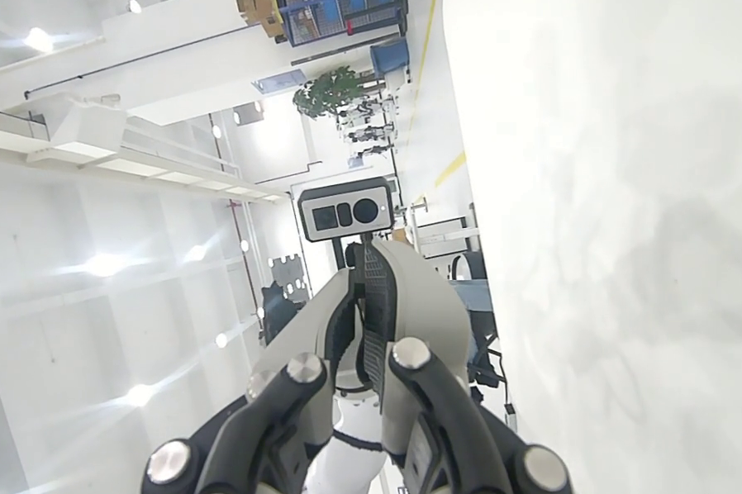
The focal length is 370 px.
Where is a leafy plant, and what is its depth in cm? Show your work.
Location: (334, 89)
Endpoints: (299, 110), (357, 77)
Apparent size = sqrt((357 - 299)^2 + (110 - 77)^2) = 67 px
Physical size ≈ 100.5 cm
Depth = focal length * physical size / apparent size = 370 * 100.5 / 67 = 555.0 cm
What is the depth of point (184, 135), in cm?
596.4
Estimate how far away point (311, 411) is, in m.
0.083
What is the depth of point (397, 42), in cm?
482.9
